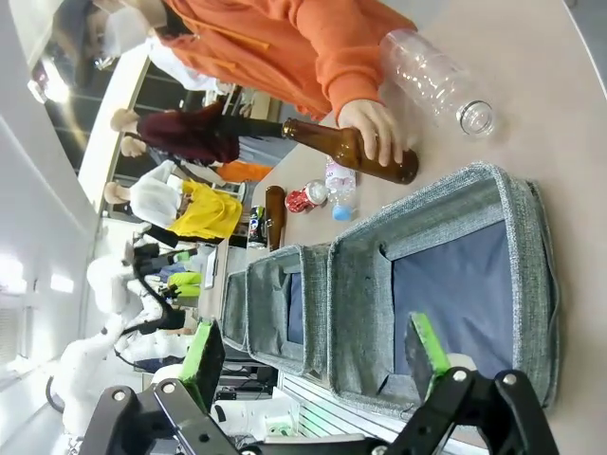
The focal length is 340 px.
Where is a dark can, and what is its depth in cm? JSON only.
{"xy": [258, 236], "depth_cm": 103.4}
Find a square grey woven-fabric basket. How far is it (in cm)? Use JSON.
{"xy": [268, 346], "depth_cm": 77.2}
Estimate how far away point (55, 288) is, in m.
3.34
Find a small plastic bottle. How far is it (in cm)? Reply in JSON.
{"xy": [340, 179], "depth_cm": 59.2}
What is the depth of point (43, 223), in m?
2.85
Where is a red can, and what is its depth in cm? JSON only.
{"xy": [306, 198], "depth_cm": 73.1}
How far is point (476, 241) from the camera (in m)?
0.34
